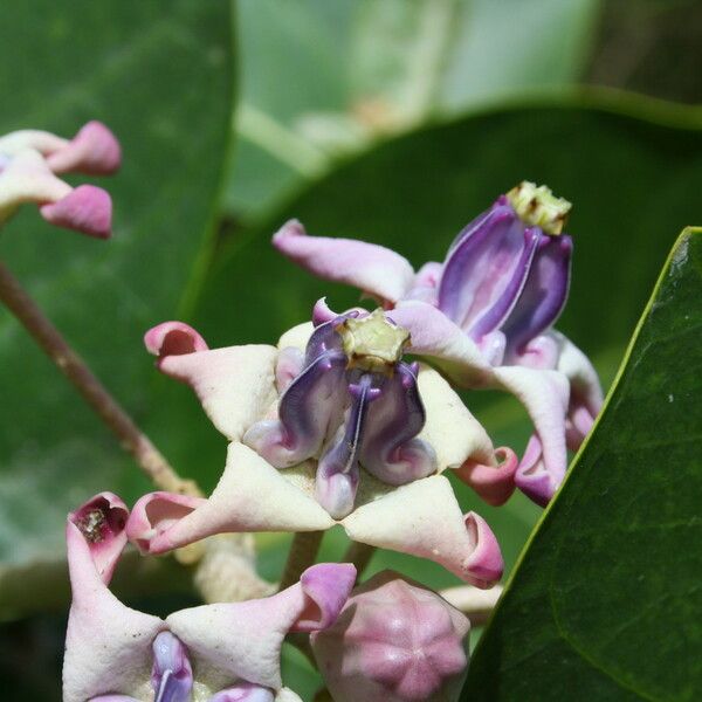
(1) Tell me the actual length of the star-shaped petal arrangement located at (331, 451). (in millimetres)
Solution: 37 mm
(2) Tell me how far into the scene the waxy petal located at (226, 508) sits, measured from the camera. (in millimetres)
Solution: 200 mm
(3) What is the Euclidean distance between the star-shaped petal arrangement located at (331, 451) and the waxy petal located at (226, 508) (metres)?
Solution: 0.016 m
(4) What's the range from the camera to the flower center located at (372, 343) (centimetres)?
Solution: 20.6 cm
